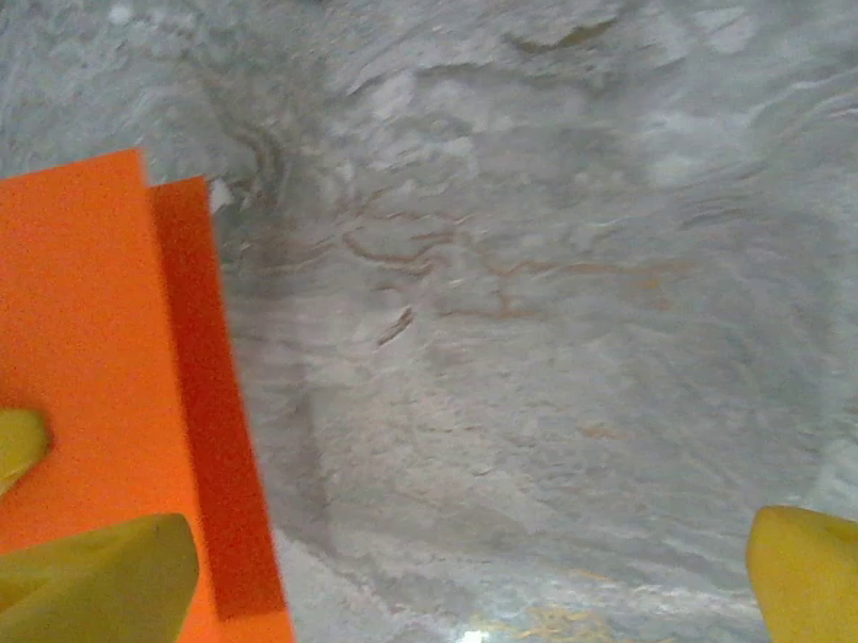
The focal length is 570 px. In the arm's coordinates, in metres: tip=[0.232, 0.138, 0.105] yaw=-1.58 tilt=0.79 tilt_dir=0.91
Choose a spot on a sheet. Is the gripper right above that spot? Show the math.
Sheet: at (102, 382)
Spot straight below the gripper: (669, 444)
Error right in the picture ≈ -0.149 m
Error up in the picture ≈ 0.020 m
Picture right, in the arm's axes = (cos(yaw), sin(yaw)) = (cos(-1.58), sin(-1.58)) = (-0.009, -1.000)
Picture up, in the arm's axes = (-sin(yaw), cos(yaw)) = (1.000, -0.009)
Move = error right × picture right + error up × picture up = -0.149 × (-0.009, -1.000) + 0.020 × (1.000, -0.009) = (0.021, 0.149) m
Goal = tip + move = (0.232, 0.138) + (0.021, 0.149) = (0.253, 0.287) m
Distance to move = √(0.021² + 0.149²) = 0.150 m
Lined up (within 0.02 m)? 0.150 ≥ 0.02, so no
